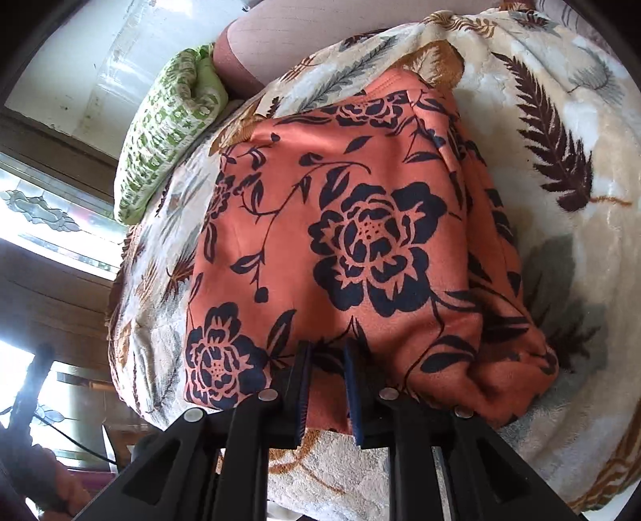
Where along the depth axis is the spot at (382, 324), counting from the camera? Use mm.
Depth: 97 millimeters.

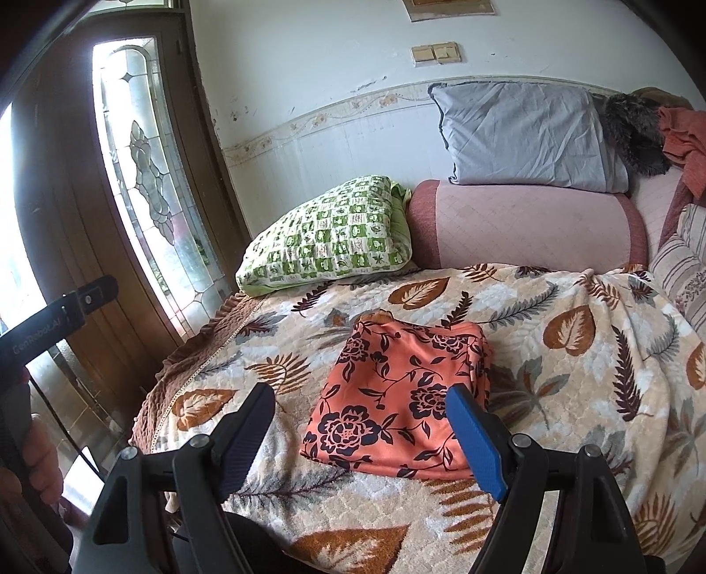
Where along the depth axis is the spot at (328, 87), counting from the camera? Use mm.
Depth: 815 millimeters.

